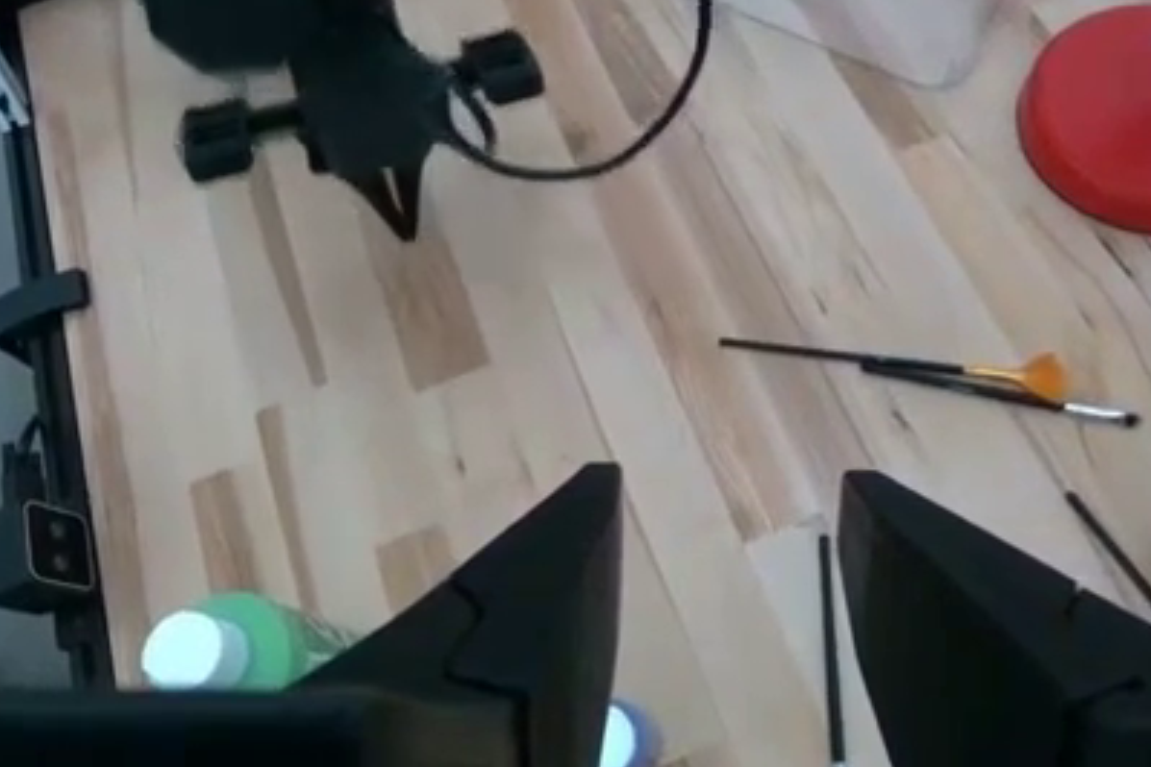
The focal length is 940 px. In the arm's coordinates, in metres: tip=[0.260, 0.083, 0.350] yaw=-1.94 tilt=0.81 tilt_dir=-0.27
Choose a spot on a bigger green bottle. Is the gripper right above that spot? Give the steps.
Bigger green bottle: pixel (232, 644)
Going straight down, the gripper lands at: (750, 721)
Offset right in the picture: about -0.175 m
Offset up in the picture: about 0.015 m
Picture right, in the arm's axes = (cos(yaw), sin(yaw)) = (cos(-1.94), sin(-1.94)) = (-0.361, -0.933)
Picture up, in the arm's axes = (-sin(yaw), cos(yaw)) = (0.933, -0.361)
Move = offset right * picture right + offset up * picture up = -0.175 * (-0.361, -0.933) + 0.015 * (0.933, -0.361) = (0.077, 0.158) m
Target = tip + move = (0.260, 0.083) + (0.077, 0.158) = (0.337, 0.241) m
Length of the move = sqrt(0.077^2 + 0.158^2) = 0.176 m
Lined up (within 0.02 m)? 0.176 >= 0.02, so no
